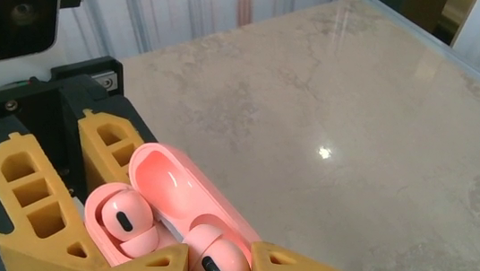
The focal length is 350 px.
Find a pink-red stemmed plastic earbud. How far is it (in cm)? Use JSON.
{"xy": [126, 213], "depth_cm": 11.0}
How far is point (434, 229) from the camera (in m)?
0.393
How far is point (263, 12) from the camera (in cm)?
76.6
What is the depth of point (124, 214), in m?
0.110
